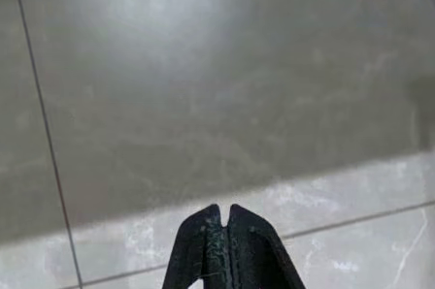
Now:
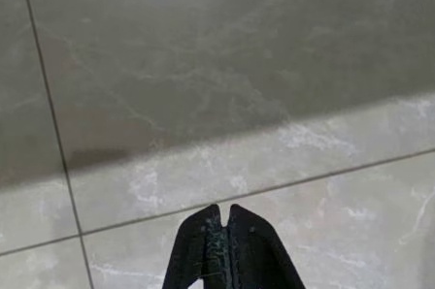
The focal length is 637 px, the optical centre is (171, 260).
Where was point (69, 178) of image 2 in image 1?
[71, 233]
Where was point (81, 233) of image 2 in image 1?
[81, 284]
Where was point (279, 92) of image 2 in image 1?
[266, 155]
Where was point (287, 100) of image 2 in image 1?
[274, 162]
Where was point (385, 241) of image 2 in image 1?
out of view
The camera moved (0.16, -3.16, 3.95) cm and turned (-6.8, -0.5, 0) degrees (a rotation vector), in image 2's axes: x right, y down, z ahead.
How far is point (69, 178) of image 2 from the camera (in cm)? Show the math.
Same point in image 1: (71, 233)
Lens distortion: small
Without the rotation = (71, 233) rotated by (6.8, 0.5, 0) degrees = (76, 157)
Disparity in y = 157 - 178 = -21 px
Pixels from centre = 157 - 260 = -103 px
Depth = (focal length * move down - pixels from centre * move ahead) / disparity = (637 * (-3.16) - (-103) * 3.95) / (-21) = (-2012.92 - (-406.85)) / (-21) = -1606.07 / (-21) = 76.5 cm
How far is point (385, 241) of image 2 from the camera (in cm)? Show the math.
Same point in image 1: out of view, so can't triangulate
Depth by eye ≈ 74.2 cm
